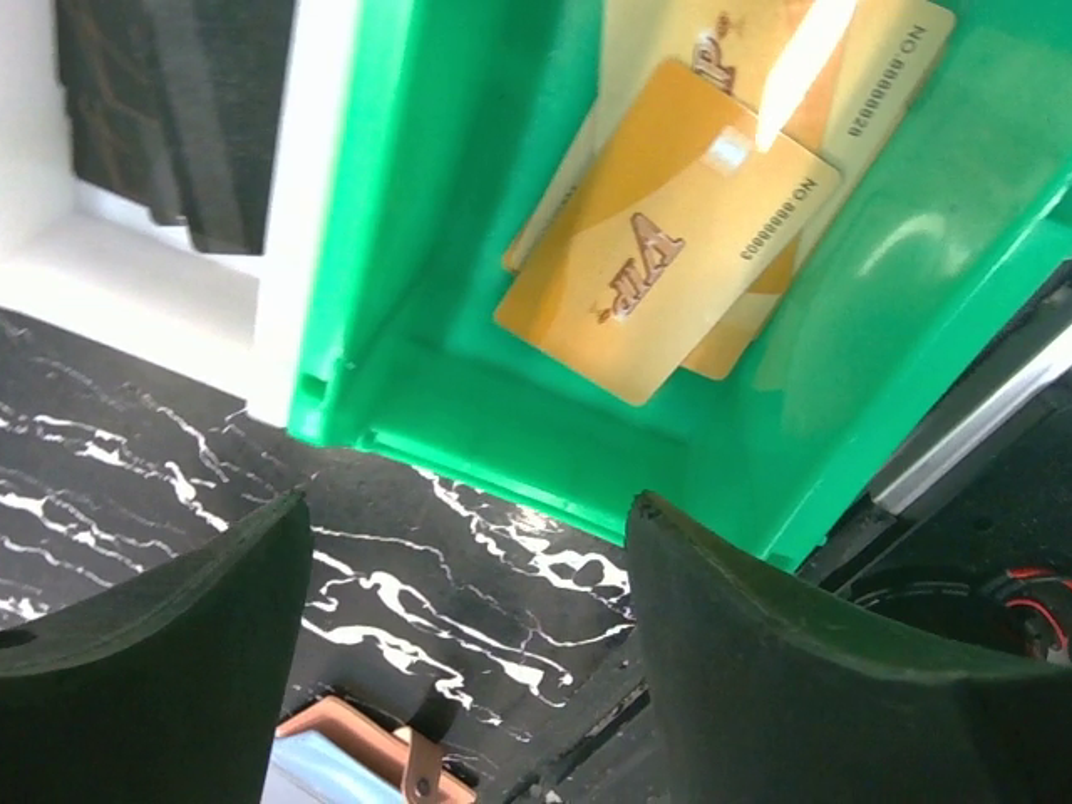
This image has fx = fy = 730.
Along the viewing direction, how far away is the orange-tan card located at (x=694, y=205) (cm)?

18.7 cm

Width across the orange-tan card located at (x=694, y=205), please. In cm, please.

5.3 cm

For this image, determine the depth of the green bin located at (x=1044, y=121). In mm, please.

116 mm

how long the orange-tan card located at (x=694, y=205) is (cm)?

8.3 cm

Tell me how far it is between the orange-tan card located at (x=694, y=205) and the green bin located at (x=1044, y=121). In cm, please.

8.0 cm

